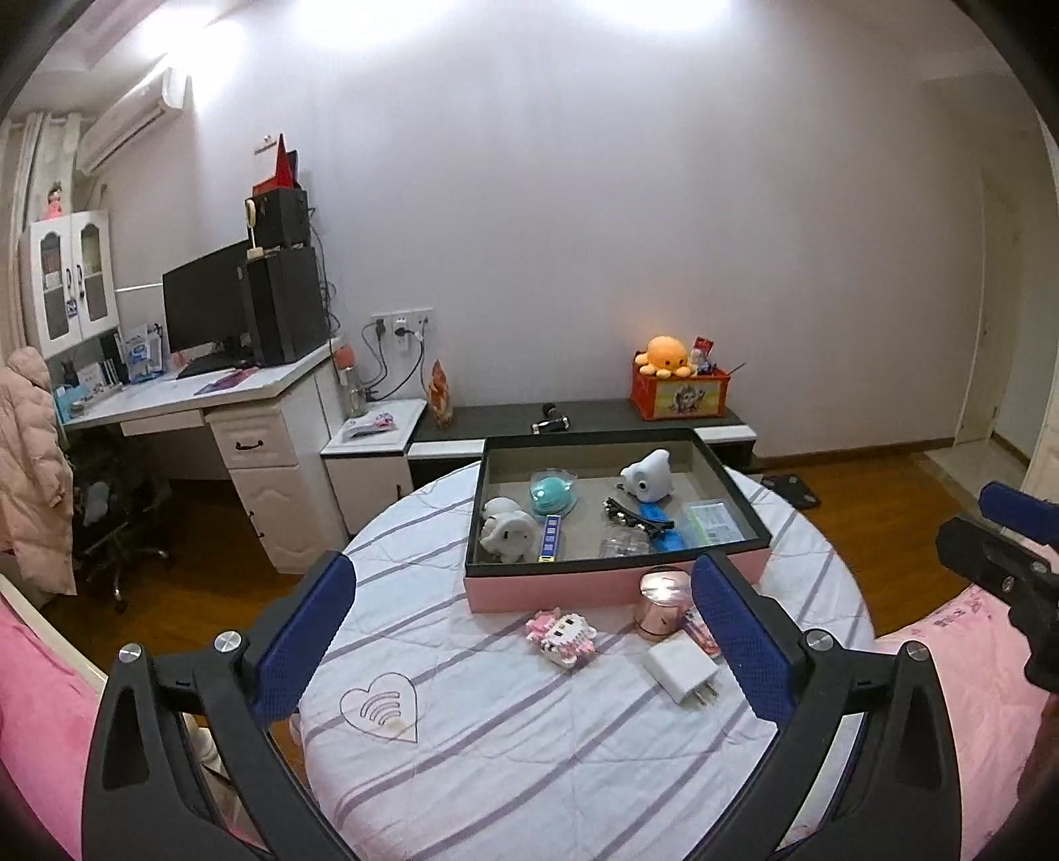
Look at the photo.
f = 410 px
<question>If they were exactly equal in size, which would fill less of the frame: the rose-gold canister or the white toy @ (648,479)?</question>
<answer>The white toy</answer>
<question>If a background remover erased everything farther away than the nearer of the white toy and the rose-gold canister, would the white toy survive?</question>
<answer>No</answer>
